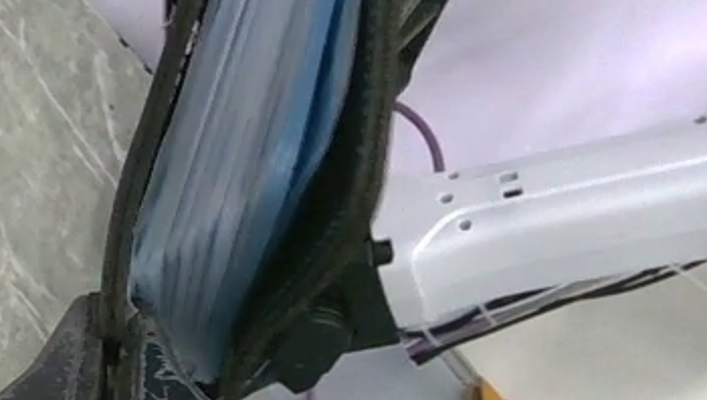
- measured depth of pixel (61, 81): 54.6 centimetres
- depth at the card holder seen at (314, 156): 13.2 centimetres
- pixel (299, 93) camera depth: 13.0 centimetres
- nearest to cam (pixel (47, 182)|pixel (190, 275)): Pixel (190, 275)
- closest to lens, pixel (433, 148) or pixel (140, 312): Pixel (140, 312)
